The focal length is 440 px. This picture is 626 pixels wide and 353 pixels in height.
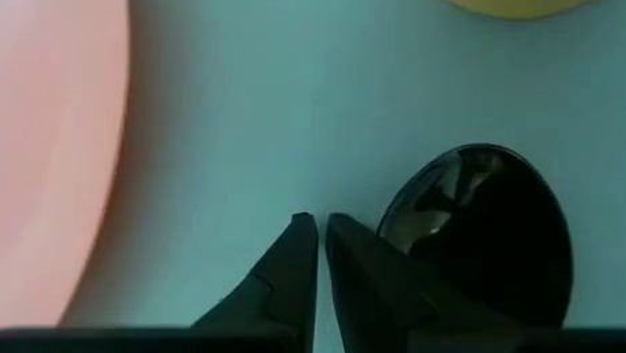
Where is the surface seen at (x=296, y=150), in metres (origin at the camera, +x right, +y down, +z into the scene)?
(-0.004, -0.007, 0.113)

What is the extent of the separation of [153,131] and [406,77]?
0.073 m

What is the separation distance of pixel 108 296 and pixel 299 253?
0.259ft

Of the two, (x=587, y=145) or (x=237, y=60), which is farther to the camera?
(x=237, y=60)

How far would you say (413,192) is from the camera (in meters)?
0.103

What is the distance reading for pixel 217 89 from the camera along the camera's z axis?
4.76 inches

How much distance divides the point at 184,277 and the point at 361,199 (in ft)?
0.178

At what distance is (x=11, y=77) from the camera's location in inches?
5.27

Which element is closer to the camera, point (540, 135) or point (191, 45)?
point (540, 135)

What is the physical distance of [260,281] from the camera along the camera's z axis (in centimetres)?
6.9

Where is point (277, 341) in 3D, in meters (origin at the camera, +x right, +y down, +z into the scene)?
(-0.003, 0.013, 0.034)

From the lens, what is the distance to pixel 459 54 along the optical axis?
4.04 inches

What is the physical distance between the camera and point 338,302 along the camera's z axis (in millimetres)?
101

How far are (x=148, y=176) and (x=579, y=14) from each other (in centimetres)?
11.5

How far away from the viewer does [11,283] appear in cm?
12.6

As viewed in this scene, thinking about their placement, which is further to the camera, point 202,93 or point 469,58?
point 202,93

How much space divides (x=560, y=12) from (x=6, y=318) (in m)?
0.164

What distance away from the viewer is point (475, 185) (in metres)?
0.099

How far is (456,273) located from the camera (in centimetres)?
9.9

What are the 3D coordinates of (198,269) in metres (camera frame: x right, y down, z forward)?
(-0.032, 0.026, 0.121)
